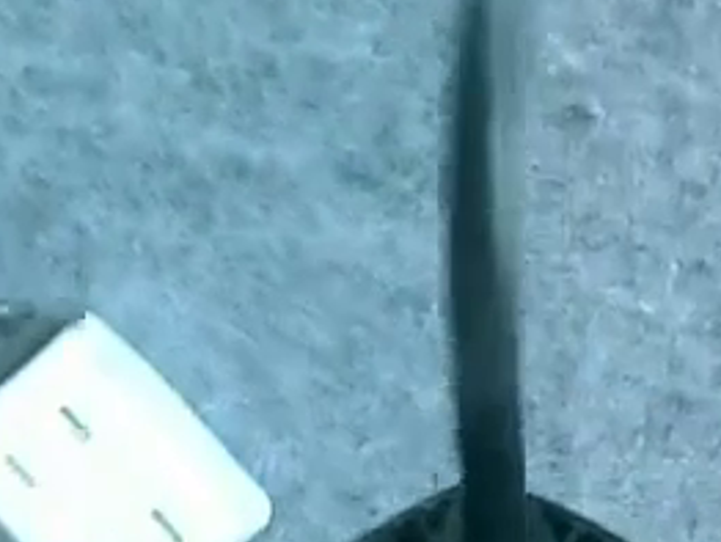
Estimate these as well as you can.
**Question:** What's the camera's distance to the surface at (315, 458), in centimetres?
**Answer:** Approx. 22.0 centimetres

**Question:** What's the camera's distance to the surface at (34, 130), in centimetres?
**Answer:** Approx. 23.2 centimetres

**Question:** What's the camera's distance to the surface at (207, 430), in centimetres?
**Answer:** Approx. 22.5 centimetres

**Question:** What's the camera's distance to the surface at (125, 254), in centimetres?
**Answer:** Approx. 22.8 centimetres

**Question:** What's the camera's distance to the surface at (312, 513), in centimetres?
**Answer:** Approx. 22.0 centimetres

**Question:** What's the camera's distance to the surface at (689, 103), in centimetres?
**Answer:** Approx. 20.3 centimetres

